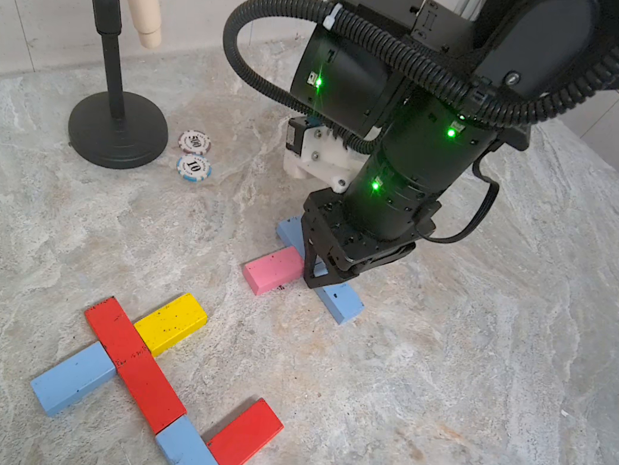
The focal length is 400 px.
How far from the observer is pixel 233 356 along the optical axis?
1.139 feet

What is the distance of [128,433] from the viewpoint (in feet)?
0.917

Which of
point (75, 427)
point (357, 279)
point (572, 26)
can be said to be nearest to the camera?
point (572, 26)

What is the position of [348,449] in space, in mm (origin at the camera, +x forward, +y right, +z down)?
(331, 32, 174)

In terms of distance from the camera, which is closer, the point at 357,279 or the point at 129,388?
the point at 129,388

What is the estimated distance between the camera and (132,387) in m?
0.289

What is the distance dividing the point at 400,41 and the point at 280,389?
257 mm

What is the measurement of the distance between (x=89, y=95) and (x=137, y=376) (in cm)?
36.5

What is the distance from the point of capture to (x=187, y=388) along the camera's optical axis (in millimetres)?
316

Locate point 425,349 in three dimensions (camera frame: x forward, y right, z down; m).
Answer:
(0.419, 0.114, 0.113)

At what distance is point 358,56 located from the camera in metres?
0.265

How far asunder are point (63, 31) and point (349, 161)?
43.7cm

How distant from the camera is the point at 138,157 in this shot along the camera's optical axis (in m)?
0.439

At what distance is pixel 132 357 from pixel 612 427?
0.466m

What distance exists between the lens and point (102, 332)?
1.006 feet

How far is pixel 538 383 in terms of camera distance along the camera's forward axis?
43.6cm

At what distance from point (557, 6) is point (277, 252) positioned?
26.6 cm

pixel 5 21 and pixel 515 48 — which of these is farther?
pixel 5 21

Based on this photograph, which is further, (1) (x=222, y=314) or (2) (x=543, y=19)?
(1) (x=222, y=314)

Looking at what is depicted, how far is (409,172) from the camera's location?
0.981ft

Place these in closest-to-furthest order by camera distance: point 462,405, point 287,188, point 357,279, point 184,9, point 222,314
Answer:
1. point 222,314
2. point 462,405
3. point 357,279
4. point 287,188
5. point 184,9

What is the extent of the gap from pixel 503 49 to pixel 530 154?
0.511 metres

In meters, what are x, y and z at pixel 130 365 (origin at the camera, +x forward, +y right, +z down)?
(0.298, -0.148, 0.102)
